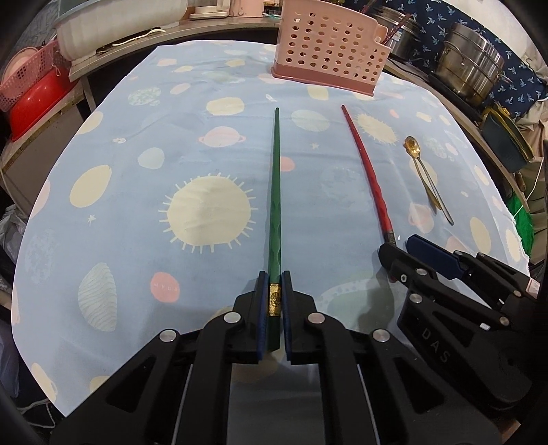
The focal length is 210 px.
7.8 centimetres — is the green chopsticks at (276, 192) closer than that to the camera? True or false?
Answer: False
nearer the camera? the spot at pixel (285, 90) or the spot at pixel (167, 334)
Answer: The spot at pixel (167, 334)
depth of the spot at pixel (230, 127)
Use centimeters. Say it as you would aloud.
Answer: Twenty centimetres
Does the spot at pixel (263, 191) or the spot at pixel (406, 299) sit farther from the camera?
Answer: The spot at pixel (263, 191)
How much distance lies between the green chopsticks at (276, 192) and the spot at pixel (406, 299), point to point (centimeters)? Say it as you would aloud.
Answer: Twelve centimetres
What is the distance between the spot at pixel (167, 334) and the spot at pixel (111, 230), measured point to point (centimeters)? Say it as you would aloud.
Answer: Eleven centimetres
